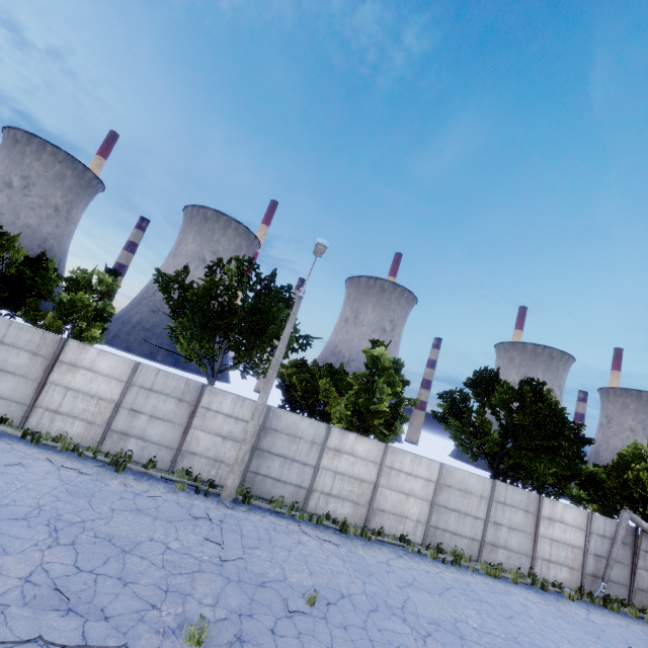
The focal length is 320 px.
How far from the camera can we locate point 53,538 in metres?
7.22

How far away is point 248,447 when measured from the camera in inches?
495

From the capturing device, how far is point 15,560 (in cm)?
627

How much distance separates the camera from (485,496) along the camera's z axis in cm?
1567

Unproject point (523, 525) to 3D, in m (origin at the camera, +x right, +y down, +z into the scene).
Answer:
(9.83, 9.93, 15.93)

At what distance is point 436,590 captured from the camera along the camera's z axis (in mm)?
10953

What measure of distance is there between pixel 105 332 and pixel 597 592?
303ft

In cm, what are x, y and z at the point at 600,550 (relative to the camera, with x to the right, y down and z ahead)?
(1404, 1147, 1642)

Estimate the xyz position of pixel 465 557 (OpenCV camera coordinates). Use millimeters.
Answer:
(6178, 10208, 14172)

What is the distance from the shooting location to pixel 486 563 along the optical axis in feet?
46.0

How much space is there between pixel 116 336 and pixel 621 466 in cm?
8905

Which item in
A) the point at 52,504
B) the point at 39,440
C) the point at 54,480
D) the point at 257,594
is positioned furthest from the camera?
the point at 39,440

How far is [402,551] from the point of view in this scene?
13359mm

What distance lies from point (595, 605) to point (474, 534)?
6.05 meters

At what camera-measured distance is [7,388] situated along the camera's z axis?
12.5 meters

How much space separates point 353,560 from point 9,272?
73.6ft

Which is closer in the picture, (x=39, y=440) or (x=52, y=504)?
(x=52, y=504)

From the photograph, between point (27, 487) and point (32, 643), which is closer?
point (32, 643)

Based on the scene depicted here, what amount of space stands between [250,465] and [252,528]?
124 inches

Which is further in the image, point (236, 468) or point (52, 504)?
point (236, 468)

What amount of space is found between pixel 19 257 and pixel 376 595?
23.3 m

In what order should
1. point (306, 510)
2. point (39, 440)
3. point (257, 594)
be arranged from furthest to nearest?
point (306, 510), point (39, 440), point (257, 594)

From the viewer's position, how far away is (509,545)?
15586 mm
